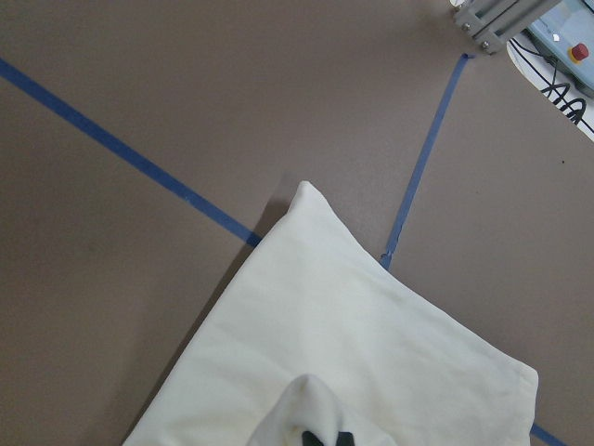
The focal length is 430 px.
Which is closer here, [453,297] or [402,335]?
[402,335]

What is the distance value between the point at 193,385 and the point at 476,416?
0.243 m

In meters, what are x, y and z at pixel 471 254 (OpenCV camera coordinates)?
(0.172, 0.028, 0.425)

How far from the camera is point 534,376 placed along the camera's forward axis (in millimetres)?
406

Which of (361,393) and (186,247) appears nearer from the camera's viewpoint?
(186,247)

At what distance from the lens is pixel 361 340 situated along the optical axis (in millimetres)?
339

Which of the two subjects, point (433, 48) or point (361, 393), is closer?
point (361, 393)

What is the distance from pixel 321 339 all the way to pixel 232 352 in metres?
0.070

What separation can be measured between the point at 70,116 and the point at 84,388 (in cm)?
17.6

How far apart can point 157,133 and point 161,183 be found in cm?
3.9

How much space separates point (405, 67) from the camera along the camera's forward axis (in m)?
0.460

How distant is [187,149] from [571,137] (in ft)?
1.683

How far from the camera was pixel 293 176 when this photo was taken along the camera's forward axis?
358 mm

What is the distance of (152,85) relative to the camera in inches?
12.78

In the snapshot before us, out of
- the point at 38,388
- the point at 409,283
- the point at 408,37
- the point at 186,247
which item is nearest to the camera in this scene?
the point at 38,388

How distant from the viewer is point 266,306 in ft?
1.022

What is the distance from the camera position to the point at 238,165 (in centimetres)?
33.8

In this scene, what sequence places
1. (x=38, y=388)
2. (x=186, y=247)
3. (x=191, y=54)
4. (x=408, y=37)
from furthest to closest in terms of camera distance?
1. (x=408, y=37)
2. (x=191, y=54)
3. (x=186, y=247)
4. (x=38, y=388)

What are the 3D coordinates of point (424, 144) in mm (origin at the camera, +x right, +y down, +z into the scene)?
(130, -83, 440)

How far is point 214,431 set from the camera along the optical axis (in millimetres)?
274

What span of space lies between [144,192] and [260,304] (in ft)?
0.369

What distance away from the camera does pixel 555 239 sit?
49.4 centimetres

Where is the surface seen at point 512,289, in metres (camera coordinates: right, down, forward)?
(0.218, 0.065, 0.438)
